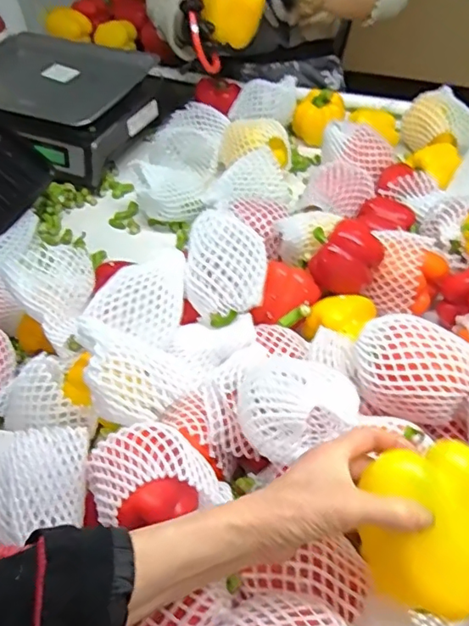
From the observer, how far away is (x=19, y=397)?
52.4 cm

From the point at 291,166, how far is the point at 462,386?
0.543 metres

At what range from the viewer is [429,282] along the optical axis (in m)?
0.686

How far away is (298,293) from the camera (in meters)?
0.648

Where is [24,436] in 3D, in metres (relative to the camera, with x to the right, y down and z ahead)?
(-0.175, 0.103, 0.432)

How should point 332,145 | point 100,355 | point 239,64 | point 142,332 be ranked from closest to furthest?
point 100,355 < point 142,332 < point 332,145 < point 239,64

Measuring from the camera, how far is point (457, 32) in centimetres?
169.5

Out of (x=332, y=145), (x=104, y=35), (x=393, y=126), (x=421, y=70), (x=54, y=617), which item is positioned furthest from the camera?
(x=421, y=70)

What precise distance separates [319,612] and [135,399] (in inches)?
8.84

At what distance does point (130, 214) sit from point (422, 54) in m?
1.292

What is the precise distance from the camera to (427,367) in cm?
47.7

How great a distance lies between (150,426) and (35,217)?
50.0cm

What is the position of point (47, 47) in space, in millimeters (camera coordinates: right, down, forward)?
(-328, -456, 979)

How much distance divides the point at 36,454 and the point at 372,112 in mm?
768

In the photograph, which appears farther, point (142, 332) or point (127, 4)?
point (127, 4)

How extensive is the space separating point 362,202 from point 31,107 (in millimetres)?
637

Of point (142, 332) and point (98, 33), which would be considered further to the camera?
point (98, 33)

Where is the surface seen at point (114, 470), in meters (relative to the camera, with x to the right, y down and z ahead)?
(-0.096, 0.127, 0.420)

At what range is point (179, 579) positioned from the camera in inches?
12.22

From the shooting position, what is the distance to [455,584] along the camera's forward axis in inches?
12.75

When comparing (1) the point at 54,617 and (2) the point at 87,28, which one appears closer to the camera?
(1) the point at 54,617

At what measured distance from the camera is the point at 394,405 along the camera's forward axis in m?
0.494

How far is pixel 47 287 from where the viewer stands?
59.0 cm
